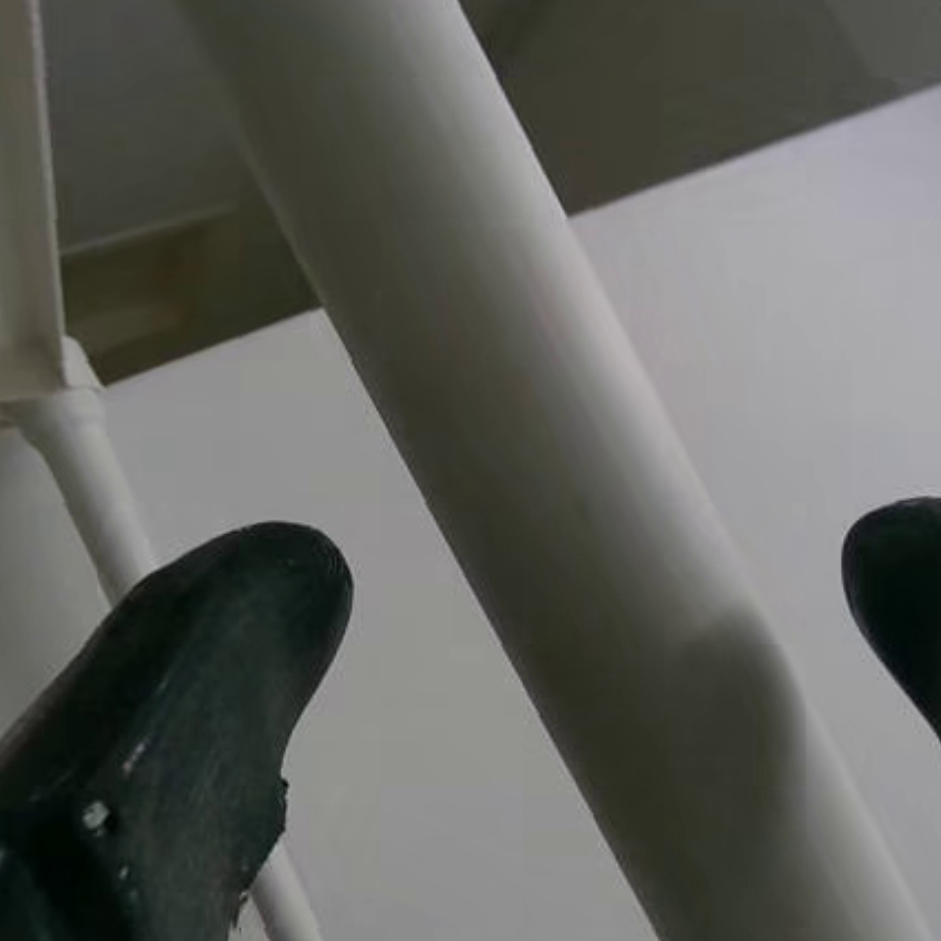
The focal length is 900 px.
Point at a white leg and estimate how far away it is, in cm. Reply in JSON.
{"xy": [421, 218], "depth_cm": 8.6}
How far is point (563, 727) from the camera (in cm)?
9.2
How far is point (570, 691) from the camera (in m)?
0.090
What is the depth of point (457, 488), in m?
0.090
